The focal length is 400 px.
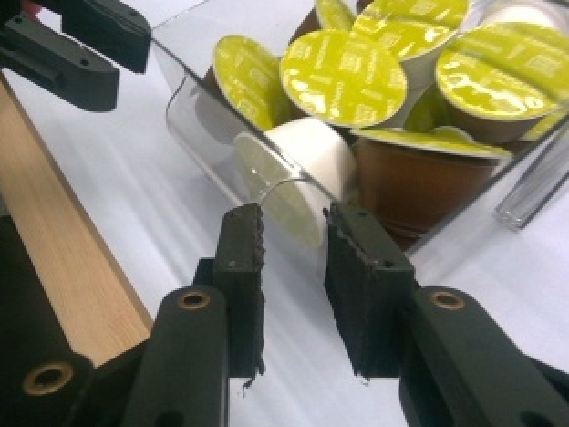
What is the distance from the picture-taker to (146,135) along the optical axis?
0.893ft

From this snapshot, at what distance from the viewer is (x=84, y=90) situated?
0.14 metres

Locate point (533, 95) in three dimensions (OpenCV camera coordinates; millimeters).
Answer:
(95, -45, 157)

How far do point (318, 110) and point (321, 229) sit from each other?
0.234ft

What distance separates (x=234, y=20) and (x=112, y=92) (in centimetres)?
7.3

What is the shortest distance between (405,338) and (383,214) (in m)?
0.07

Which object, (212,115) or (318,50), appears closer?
(212,115)

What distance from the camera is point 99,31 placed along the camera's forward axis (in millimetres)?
160

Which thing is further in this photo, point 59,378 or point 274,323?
point 274,323

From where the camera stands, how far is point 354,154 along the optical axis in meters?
0.15

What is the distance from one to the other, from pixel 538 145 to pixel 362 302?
8.1 cm

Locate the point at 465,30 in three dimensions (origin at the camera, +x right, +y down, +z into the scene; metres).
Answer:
(0.079, -0.080, 0.177)

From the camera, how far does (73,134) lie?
27.8 centimetres

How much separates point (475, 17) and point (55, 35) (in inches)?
6.85

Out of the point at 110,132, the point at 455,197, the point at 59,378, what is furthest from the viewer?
the point at 110,132

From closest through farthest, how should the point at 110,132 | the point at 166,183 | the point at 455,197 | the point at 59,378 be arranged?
1. the point at 59,378
2. the point at 455,197
3. the point at 166,183
4. the point at 110,132

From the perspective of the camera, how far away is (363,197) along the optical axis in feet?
0.48

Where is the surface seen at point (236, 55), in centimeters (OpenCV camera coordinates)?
(-2.1, -6.9, 17.3)

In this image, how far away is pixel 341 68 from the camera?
16.6 cm

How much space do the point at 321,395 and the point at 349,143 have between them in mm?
109

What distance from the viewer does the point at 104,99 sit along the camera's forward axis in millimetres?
150

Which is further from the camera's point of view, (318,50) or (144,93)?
(144,93)

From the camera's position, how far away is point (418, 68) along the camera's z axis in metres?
0.18
